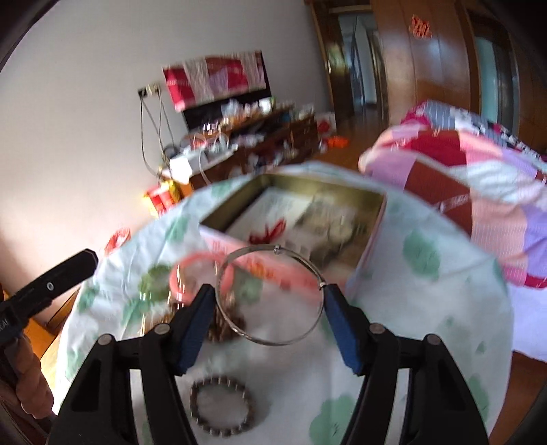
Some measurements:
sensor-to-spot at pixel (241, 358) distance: 7 inches
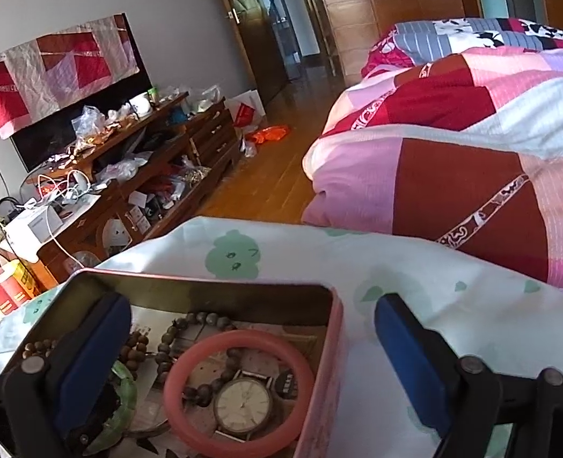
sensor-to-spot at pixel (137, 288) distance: 8 inches
